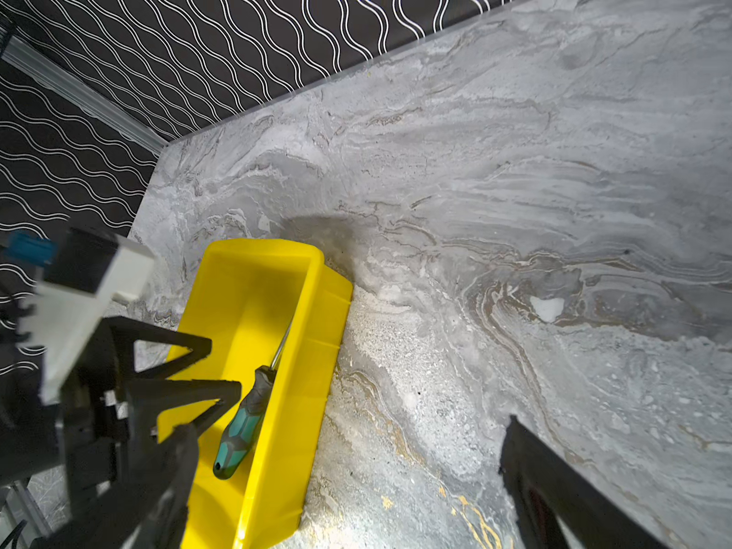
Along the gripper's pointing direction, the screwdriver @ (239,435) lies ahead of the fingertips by 13.9 centimeters.
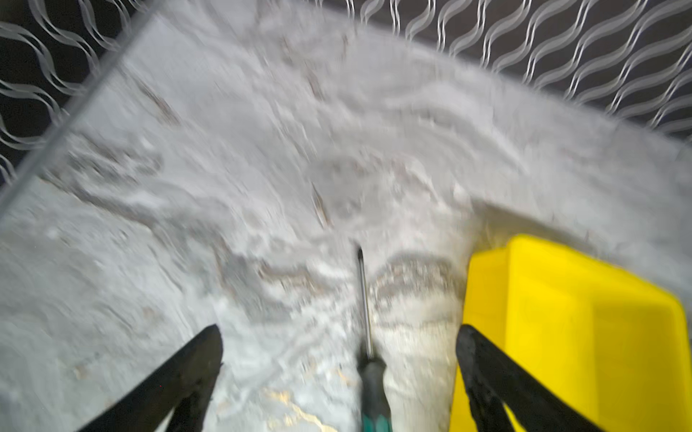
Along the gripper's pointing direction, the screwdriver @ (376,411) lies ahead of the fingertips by 5.2 centimeters.
